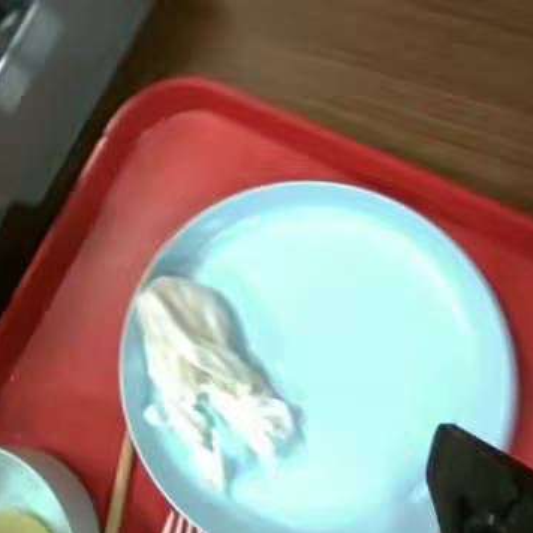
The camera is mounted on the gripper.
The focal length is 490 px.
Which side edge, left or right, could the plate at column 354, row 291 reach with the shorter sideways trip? right
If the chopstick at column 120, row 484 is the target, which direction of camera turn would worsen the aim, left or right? right
